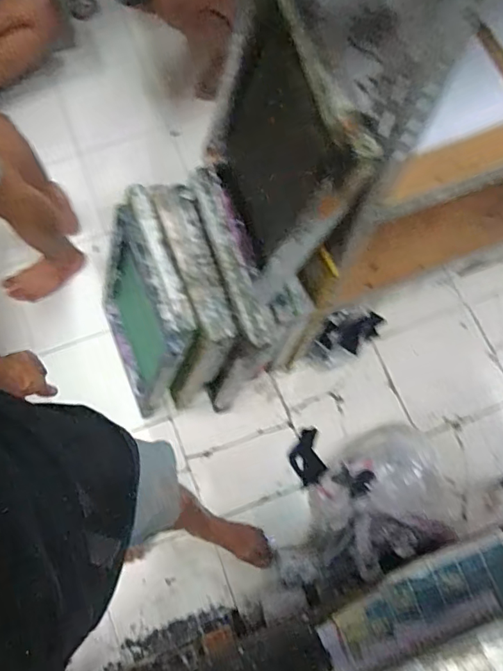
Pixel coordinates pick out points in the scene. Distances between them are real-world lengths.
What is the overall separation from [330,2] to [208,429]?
3.213 ft

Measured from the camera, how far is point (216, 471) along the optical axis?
1.32 meters

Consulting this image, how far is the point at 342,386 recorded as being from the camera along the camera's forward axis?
137.8 cm

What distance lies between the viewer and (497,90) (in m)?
0.73

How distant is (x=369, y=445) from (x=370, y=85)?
2.639 feet

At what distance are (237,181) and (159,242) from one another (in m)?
0.20

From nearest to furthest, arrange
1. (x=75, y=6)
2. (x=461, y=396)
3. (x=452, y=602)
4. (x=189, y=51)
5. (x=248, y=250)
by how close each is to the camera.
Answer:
1. (x=452, y=602)
2. (x=248, y=250)
3. (x=461, y=396)
4. (x=189, y=51)
5. (x=75, y=6)

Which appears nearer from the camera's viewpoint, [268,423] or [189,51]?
[268,423]

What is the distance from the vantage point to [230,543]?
1260mm

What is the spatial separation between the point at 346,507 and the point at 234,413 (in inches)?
15.83

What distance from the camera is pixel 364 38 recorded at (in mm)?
758

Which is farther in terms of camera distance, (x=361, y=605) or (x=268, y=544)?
(x=268, y=544)

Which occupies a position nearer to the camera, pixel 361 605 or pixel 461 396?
pixel 361 605

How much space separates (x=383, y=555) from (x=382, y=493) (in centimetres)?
13.0

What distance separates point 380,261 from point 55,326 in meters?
0.92

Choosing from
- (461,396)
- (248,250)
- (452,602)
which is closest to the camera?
(452,602)

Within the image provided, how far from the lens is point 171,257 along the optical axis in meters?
1.05

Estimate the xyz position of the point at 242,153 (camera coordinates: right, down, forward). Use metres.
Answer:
(-0.018, -0.347, 0.981)

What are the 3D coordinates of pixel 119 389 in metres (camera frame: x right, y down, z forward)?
(-0.366, 0.151, 1.394)

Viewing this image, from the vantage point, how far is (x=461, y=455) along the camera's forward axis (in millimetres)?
1327

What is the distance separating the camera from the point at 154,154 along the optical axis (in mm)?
1616

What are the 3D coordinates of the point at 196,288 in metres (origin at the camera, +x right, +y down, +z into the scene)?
(-0.110, -0.093, 1.013)

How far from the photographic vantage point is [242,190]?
1.01 meters
